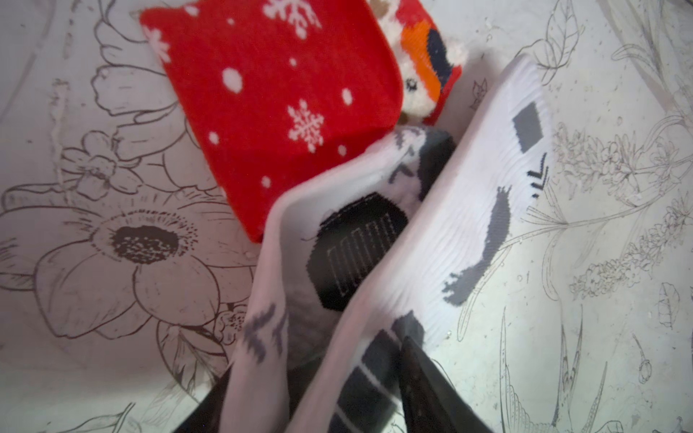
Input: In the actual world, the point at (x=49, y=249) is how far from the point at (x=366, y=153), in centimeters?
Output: About 12 cm.
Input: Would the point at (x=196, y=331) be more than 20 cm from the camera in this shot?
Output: No.
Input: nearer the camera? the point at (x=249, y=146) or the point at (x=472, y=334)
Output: The point at (x=249, y=146).
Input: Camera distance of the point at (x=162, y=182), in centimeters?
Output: About 10 cm.
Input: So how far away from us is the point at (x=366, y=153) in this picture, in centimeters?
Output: About 9 cm.
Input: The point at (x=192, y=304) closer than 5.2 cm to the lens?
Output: No.
